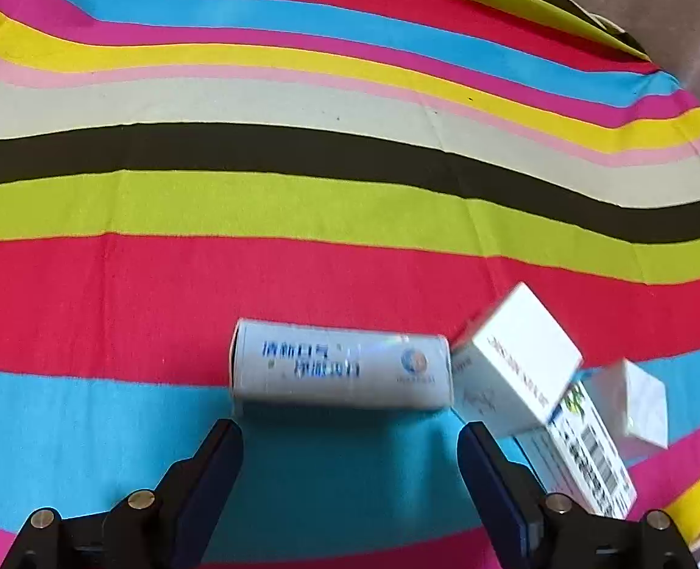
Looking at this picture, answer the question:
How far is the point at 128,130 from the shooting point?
182 millimetres

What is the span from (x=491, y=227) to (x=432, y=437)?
0.132 metres

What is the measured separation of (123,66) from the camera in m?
0.216

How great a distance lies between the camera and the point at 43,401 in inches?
4.08

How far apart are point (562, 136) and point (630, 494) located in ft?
1.117

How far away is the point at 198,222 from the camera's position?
161mm

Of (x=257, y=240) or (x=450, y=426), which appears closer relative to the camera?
(x=450, y=426)

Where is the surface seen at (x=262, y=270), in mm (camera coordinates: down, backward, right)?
(-6, -158, -37)

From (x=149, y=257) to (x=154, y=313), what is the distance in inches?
1.07

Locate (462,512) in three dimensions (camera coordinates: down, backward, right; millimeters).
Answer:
(90, -125, 46)

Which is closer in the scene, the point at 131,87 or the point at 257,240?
the point at 257,240

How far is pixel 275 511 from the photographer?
0.111m

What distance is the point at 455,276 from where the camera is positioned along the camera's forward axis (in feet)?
0.609

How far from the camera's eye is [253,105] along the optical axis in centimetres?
21.7

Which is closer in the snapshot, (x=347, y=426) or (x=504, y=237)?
(x=347, y=426)

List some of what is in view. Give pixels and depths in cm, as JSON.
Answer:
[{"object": "long silver box", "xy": [340, 370], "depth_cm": 10.8}]

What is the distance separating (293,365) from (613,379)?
0.513 feet

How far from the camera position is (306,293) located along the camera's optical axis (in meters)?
0.158
